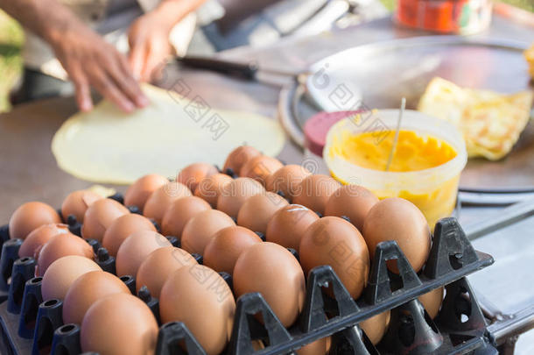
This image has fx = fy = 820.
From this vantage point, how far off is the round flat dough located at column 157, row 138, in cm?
about 87.5 cm
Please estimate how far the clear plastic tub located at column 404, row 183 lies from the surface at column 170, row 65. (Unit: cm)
about 49.2 cm
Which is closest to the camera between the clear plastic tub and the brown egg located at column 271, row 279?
the brown egg
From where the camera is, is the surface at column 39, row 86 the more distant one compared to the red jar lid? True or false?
true
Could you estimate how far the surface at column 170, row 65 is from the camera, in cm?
about 104.6 cm
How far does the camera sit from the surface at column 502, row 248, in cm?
about 67.6 cm
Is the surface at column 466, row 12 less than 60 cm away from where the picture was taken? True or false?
false
